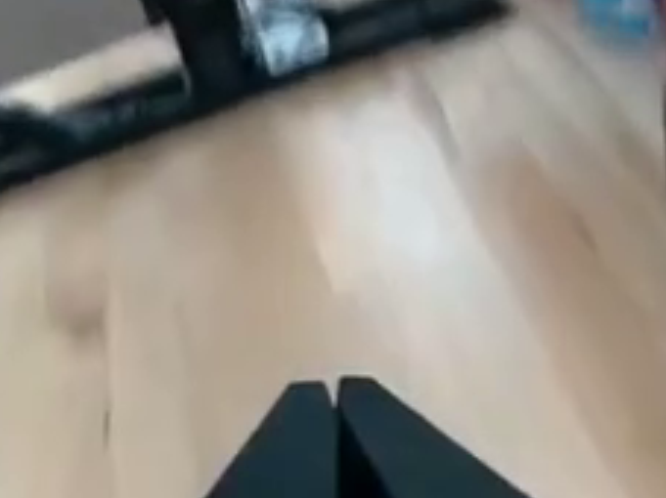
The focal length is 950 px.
From the lens, pixel [177, 206] is about 0.684 meters away.
Between pixel [286, 147] and pixel [594, 65], the one lying at greater depth is pixel [286, 147].
In camera coordinates, pixel [242, 147] has a depth of 0.718 meters.
The camera is separated from pixel [488, 496] by 0.079 meters.
The distance between the lens and pixel [494, 112] is 0.664 meters.
